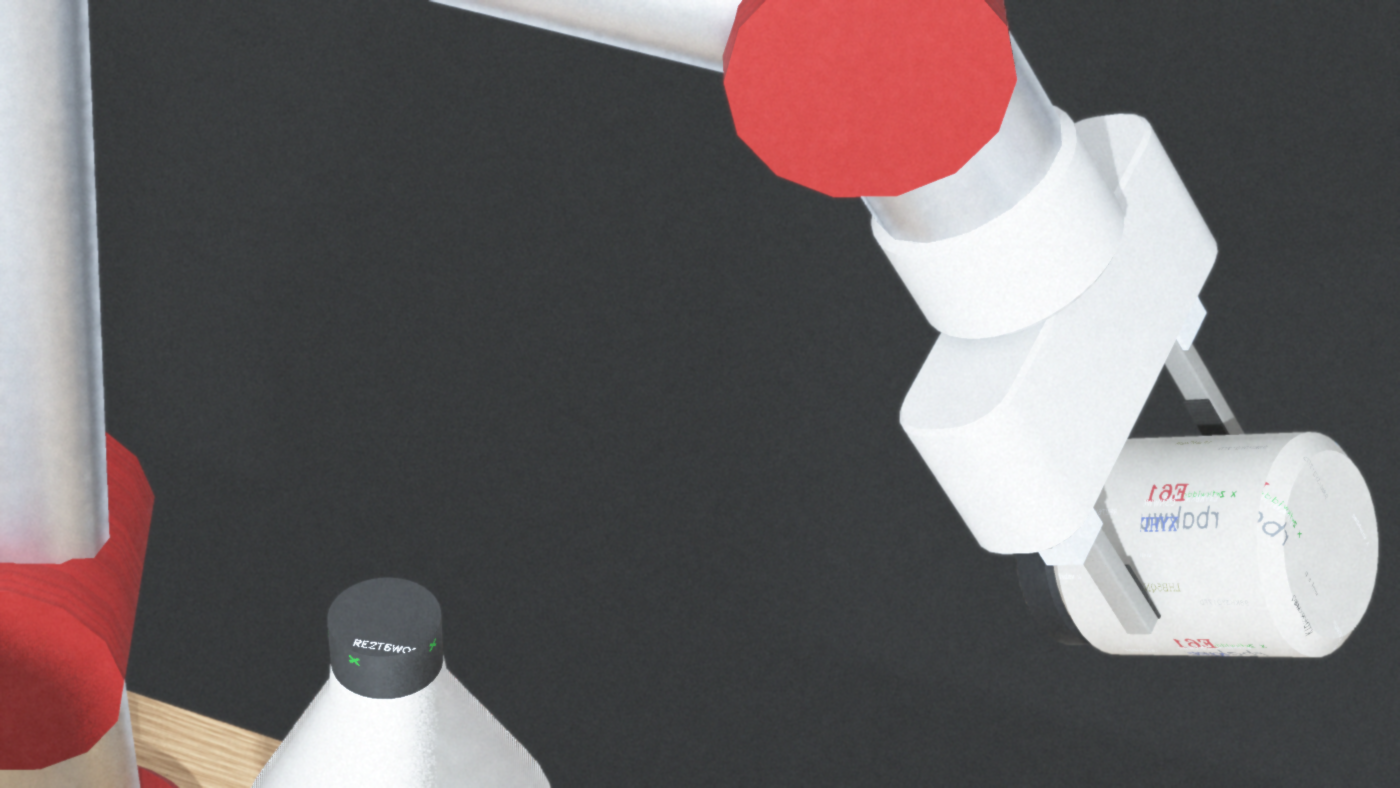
Q: Depth of point (943, 98) from the viewer?
1) 22 cm
2) 90 cm
3) 45 cm
A: 2
Q: Tell me how far into the scene the jar located at (1223, 549) sits, measured from the camera.
1) 62 cm
2) 101 cm
3) 164 cm
4) 266 cm
A: 2
Q: Is the separation between point (12, 350) and the camera under 230 cm?
1) Yes
2) No
A: 1
Q: distance from camera to point (1300, 345)?
1) 1014 cm
2) 240 cm
3) 494 cm
A: 2
Q: What depth would a depth sensor at the camera report for point (90, 784)?
1) 109 cm
2) 231 cm
3) 51 cm
A: 1
Q: Work out how far point (366, 481) is from the camera's viewpoint.
1) 227 cm
2) 139 cm
A: 1
Q: Depth estimate for point (1114, 665), please.
1) 214 cm
2) 429 cm
A: 1
